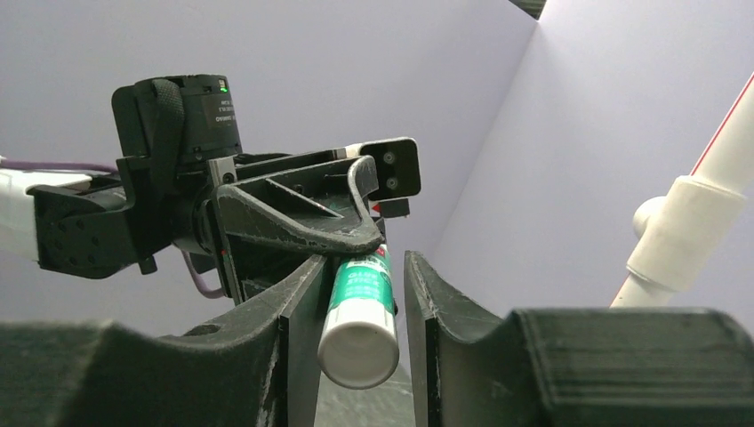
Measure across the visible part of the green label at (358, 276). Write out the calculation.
True size: about 1.7 cm
Opposite edges: (336, 275), (390, 279)
Apparent size = sqrt((390 - 336)^2 + (279 - 275)^2) = 54 px
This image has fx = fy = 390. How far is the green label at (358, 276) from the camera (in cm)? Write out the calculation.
Depth = focal length * true size / apparent size = 390 * 1.7 / 54 = 12.3 cm
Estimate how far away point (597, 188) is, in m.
0.678
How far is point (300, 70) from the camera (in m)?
0.664
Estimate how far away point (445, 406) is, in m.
0.063
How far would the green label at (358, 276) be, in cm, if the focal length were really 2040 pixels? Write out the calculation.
Depth = focal length * true size / apparent size = 2040 * 1.7 / 54 = 64.2 cm
